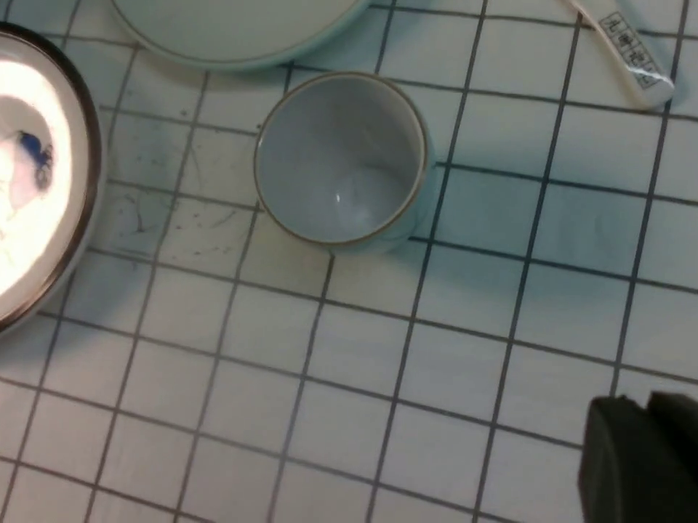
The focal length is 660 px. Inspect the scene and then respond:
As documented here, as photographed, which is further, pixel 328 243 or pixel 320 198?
pixel 320 198

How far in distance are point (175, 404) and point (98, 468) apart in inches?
2.09

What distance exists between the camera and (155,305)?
0.360m

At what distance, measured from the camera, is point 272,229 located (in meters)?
0.349

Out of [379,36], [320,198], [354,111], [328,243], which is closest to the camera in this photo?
[328,243]

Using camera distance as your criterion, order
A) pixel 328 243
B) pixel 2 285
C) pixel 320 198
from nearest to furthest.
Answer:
pixel 328 243 → pixel 320 198 → pixel 2 285

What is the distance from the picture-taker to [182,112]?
37.5 cm

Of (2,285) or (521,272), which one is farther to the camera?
(2,285)

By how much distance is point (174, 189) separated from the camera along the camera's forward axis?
1.210 feet

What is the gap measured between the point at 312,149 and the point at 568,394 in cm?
16.3

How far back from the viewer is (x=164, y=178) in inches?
14.63

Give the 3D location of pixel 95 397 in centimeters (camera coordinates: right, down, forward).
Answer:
(-13.4, 7.3, 36.1)

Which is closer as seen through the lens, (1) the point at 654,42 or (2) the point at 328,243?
(2) the point at 328,243

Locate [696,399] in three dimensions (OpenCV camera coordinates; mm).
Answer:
(152, 60, 279)

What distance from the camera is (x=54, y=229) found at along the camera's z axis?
37.8 cm

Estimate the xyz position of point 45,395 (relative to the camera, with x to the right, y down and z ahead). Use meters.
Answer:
(-0.163, 0.073, 0.369)

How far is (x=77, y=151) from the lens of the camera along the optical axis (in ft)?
1.244

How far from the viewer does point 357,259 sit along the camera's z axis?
333 mm

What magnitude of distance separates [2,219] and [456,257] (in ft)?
0.843

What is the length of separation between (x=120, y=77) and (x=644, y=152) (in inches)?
11.31

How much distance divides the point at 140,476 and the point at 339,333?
126mm

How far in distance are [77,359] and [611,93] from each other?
0.309 metres

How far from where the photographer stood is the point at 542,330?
11.94 inches
